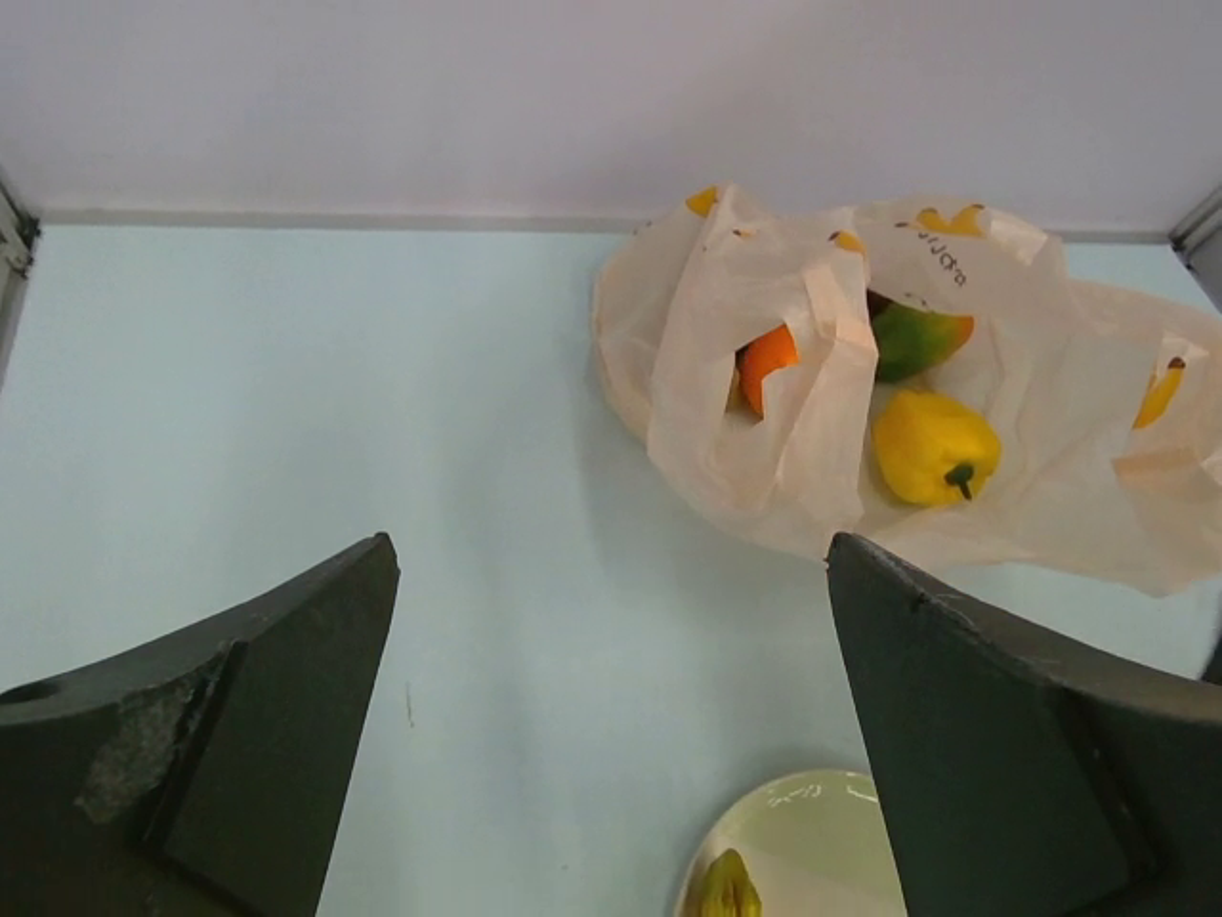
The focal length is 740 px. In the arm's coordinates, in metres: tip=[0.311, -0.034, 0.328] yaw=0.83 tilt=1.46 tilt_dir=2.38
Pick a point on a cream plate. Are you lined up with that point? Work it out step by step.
Cream plate: pixel (808, 831)
Going straight down, the gripper lands at: (508, 792)
Error right in the image ≈ 0.174 m
Error up in the image ≈ -0.018 m
Image right, in the arm's axes = (cos(yaw), sin(yaw)) = (cos(0.83), sin(0.83)) = (0.675, 0.738)
Image up, in the arm's axes = (-sin(yaw), cos(yaw)) = (-0.738, 0.675)
Move = error right · image right + error up · image up = 0.174 · (0.675, 0.738) + (-0.018) · (-0.738, 0.675) = (0.131, 0.116) m
New position = tip + move = (0.311, -0.034) + (0.131, 0.116) = (0.442, 0.082) m
Distance to move = √(0.131² + 0.116²) = 0.175 m
Lined up (within 0.02 m)? 0.175 ≥ 0.02, so no
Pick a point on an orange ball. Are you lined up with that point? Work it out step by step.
Orange ball: pixel (783, 348)
Going straight down, the gripper lands at: (508, 792)
Error right in the image ≈ 0.086 m
Error up in the image ≈ 0.133 m
Image right, in the arm's axes = (cos(yaw), sin(yaw)) = (cos(0.83), sin(0.83)) = (0.675, 0.738)
Image up, in the arm's axes = (-sin(yaw), cos(yaw)) = (-0.738, 0.675)
Move = error right · image right + error up · image up = 0.086 · (0.675, 0.738) + 0.133 · (-0.738, 0.675) = (-0.040, 0.153) m
New position = tip + move = (0.311, -0.034) + (-0.040, 0.153) = (0.271, 0.119) m
Distance to move = √((-0.040)² + 0.153²) = 0.158 m
Lined up (within 0.02 m)? 0.158 ≥ 0.02, so no
